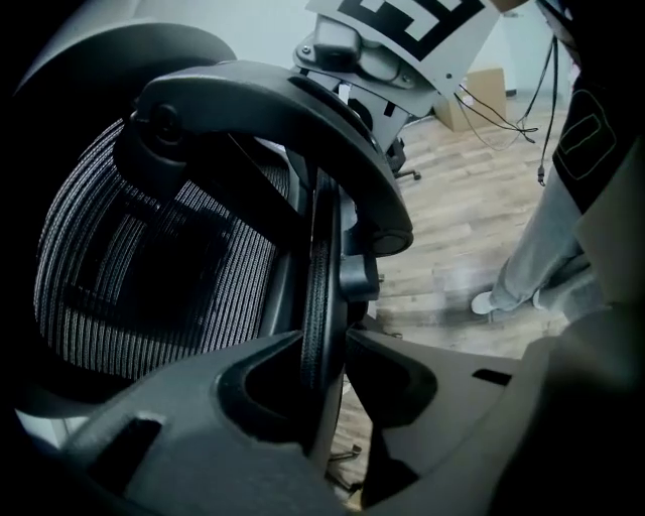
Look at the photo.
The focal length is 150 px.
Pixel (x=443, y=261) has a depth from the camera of 810 millimeters.
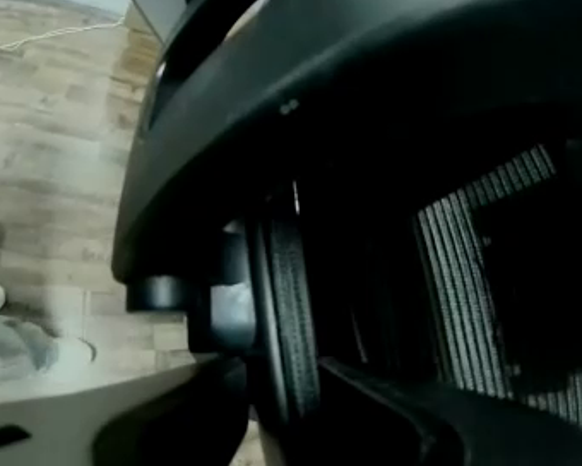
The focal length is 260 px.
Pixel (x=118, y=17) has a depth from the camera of 1199 millimeters.
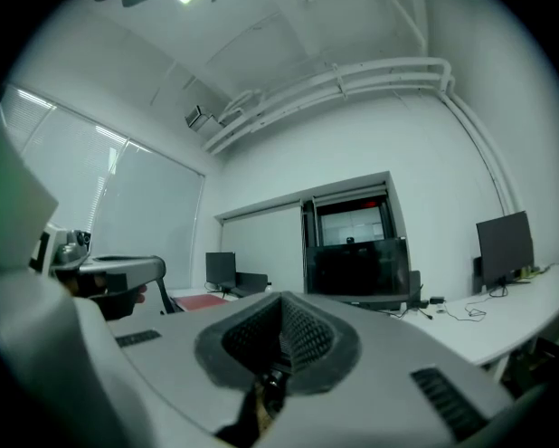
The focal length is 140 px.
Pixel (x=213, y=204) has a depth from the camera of 2058 millimeters.
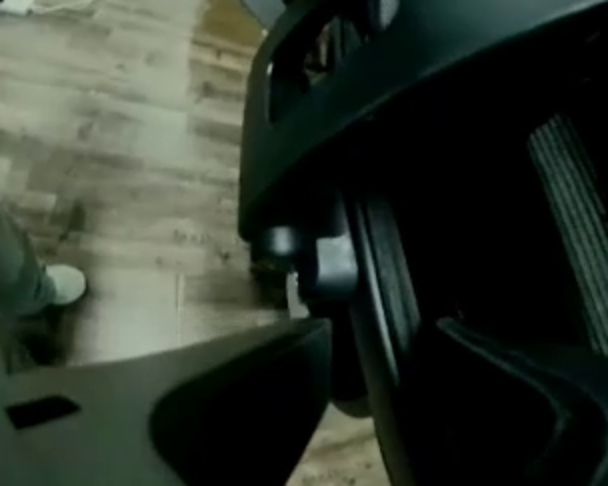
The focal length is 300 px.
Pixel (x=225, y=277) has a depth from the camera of 1084 millimeters.
